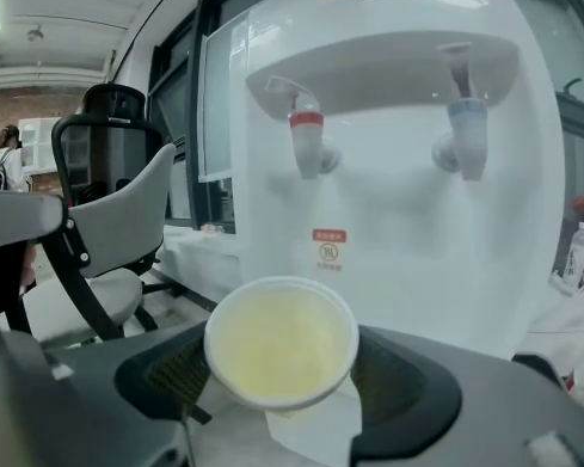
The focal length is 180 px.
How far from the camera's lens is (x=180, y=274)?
101.8 centimetres

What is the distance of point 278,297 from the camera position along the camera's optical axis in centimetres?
9.1

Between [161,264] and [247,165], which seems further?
[161,264]

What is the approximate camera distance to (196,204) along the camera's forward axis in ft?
3.984

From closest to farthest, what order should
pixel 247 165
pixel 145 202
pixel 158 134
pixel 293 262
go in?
pixel 247 165, pixel 293 262, pixel 145 202, pixel 158 134

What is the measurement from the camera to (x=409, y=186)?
14.1 centimetres

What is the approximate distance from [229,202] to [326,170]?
120.0cm

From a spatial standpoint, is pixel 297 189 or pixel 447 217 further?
pixel 297 189

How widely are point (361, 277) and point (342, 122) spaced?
0.510ft

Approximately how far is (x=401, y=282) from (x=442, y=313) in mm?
56

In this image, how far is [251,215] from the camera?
0.613 ft

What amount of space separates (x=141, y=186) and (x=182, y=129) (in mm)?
1543

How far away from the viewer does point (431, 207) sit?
0.442 feet

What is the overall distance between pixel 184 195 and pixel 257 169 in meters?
1.686

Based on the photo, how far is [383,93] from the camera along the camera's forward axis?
0.130m

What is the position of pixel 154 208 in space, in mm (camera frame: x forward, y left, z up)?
(340, 308, 58)

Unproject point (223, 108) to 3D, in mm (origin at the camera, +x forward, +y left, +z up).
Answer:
(1018, 446, 845)

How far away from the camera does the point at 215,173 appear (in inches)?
46.21

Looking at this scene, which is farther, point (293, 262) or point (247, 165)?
point (293, 262)

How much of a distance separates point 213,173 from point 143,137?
58.3 centimetres

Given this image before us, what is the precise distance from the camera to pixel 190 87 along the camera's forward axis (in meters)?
0.993

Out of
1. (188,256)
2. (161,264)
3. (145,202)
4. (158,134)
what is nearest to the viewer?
(145,202)

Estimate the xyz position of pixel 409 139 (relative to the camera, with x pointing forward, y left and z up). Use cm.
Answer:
(13.2, -10.2, 8.1)
